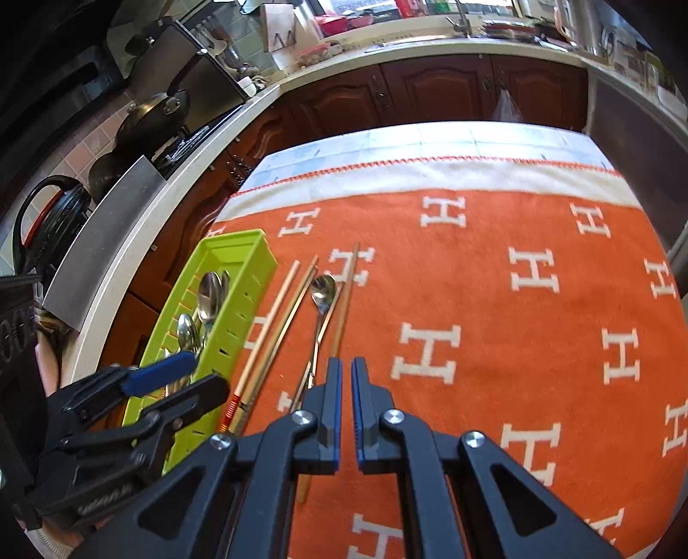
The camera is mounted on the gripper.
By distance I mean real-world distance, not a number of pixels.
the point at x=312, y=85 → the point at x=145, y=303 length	82.1 cm
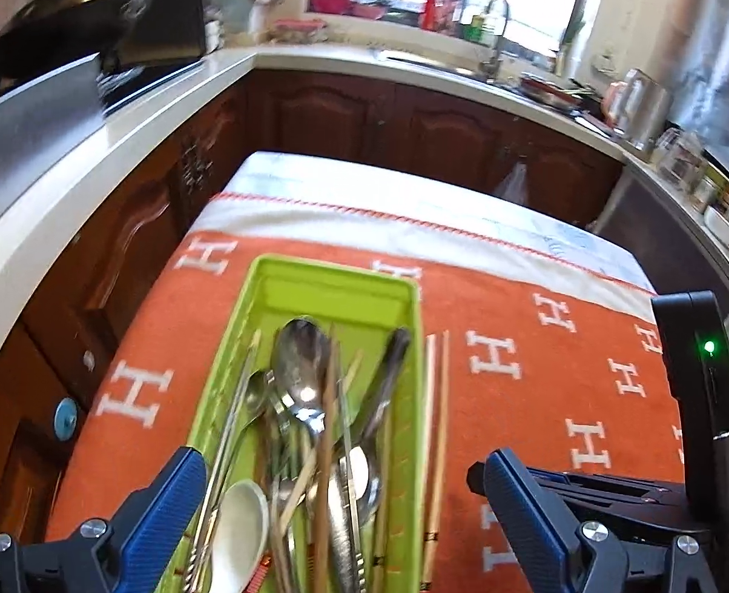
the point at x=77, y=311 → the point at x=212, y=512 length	23.6 cm
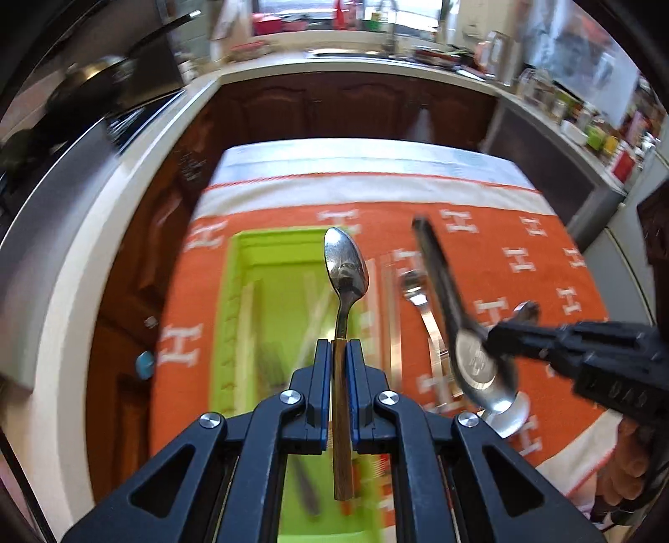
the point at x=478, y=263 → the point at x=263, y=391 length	29.0 cm
